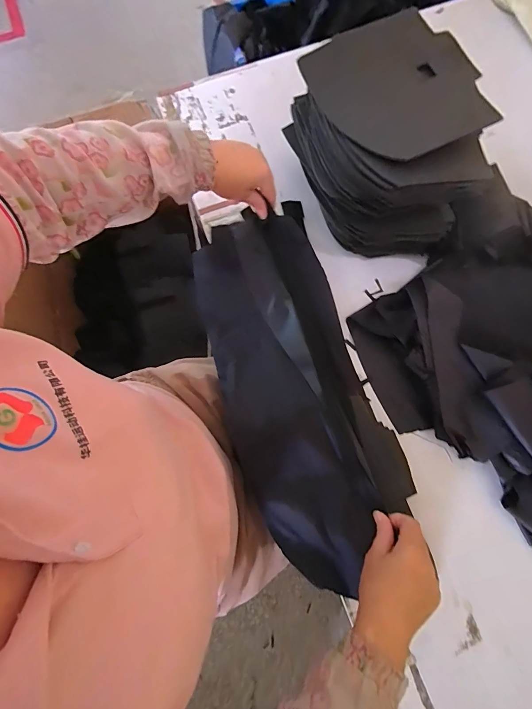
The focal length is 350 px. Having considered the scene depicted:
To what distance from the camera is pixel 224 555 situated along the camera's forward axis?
393 mm

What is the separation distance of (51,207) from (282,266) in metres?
0.33

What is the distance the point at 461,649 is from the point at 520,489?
8.60 inches

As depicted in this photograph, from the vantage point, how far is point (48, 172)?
32.5cm

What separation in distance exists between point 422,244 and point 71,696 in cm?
60.3

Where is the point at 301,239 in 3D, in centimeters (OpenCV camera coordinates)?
(5.9, -19.1, 57.6)

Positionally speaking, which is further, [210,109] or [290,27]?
[290,27]

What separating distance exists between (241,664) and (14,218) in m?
1.36

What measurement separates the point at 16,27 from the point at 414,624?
2.47 metres

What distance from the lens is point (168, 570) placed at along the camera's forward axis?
0.886 ft

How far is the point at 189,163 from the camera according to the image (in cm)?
38.8

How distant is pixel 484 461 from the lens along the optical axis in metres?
0.47

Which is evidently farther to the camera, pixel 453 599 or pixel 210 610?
pixel 453 599

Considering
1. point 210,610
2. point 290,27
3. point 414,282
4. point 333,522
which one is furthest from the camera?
point 290,27

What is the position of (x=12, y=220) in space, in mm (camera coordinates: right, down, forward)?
(-206, -109, 283)

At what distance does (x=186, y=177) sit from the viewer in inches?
15.21

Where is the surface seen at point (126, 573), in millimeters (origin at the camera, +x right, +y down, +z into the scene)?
(-95, 149, 238)

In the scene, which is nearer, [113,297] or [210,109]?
[210,109]

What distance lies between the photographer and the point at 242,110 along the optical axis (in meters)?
0.64

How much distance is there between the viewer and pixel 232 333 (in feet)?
1.79

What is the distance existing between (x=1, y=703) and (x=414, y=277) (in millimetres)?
597

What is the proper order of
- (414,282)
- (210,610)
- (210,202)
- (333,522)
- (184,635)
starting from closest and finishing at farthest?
(184,635)
(210,610)
(333,522)
(414,282)
(210,202)

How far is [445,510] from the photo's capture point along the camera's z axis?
0.48 meters
